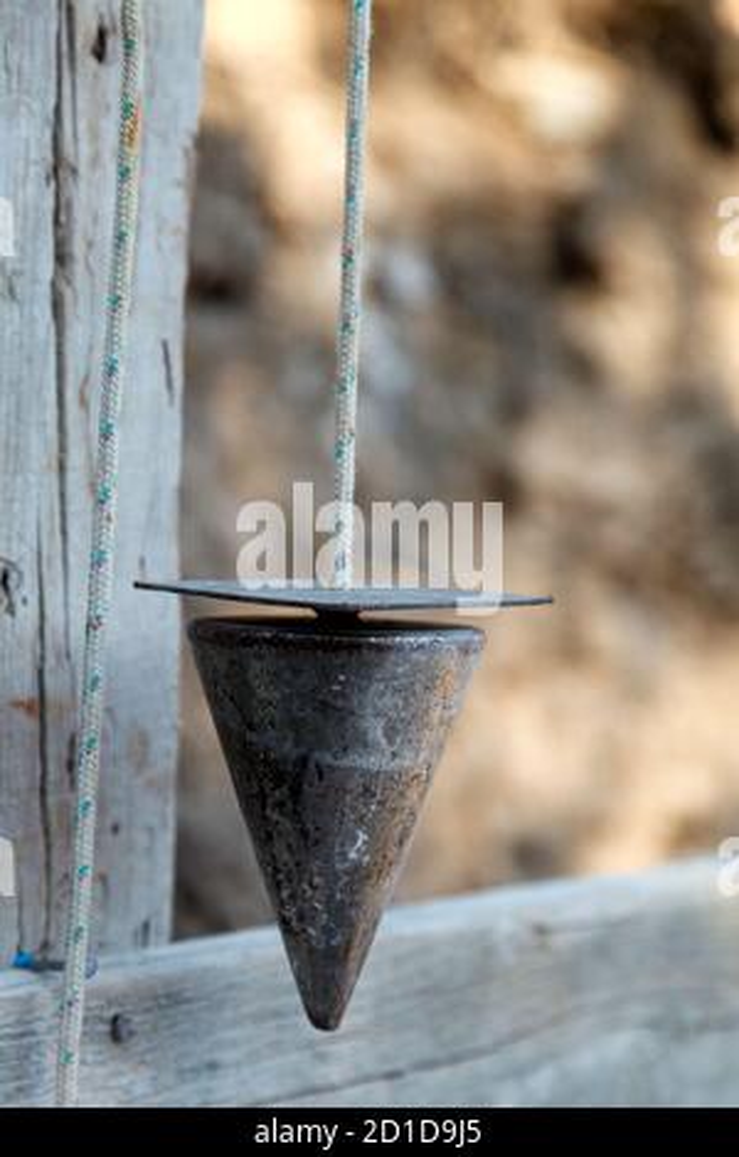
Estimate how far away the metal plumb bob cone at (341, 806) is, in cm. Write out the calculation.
Edges: (330, 588), (330, 1030)
Real size ~ 7.6 cm
Apparent size = 1030 - 588 = 442 px
Focal length ~ 4180 px
Depth = focal length * real size / apparent size = 4180 * 7.6 / 442 = 71.9 cm
